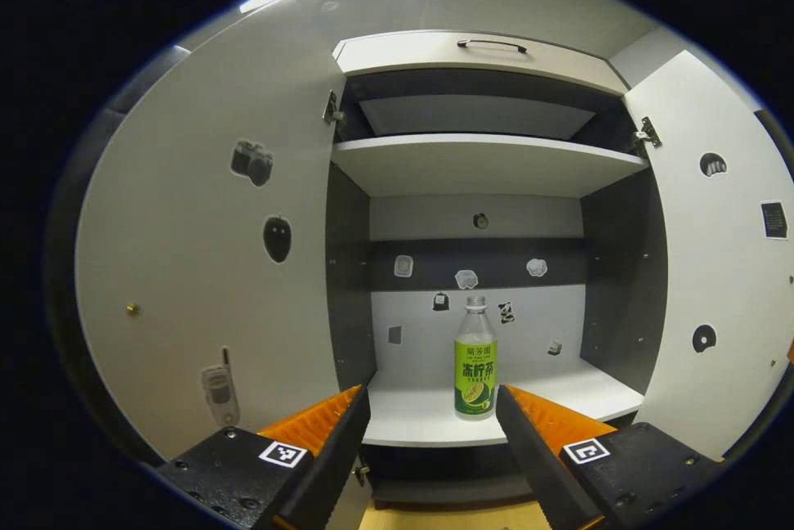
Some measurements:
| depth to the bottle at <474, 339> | 319 mm |
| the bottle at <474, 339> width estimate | 53 mm |
